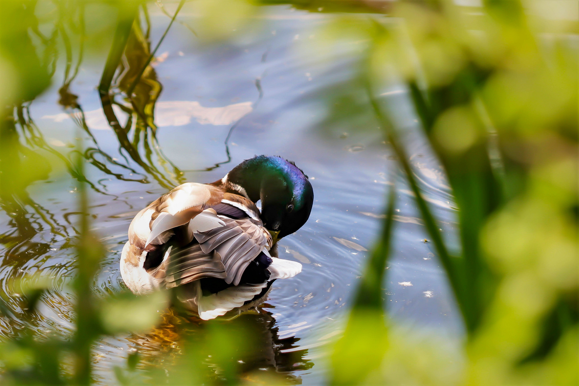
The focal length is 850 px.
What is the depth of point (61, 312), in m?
1.302
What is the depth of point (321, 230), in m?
1.619
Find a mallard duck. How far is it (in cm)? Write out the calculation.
Location: (219, 237)
Edges: (127, 285), (311, 188)
Apparent size = sqrt((311 - 127)^2 + (285 - 188)^2) = 208 px
Physical size: about 30.8 cm
Depth = focal length * physical size / apparent size = 850 * 30.8 / 208 = 125.9 cm
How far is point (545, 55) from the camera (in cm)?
60.1
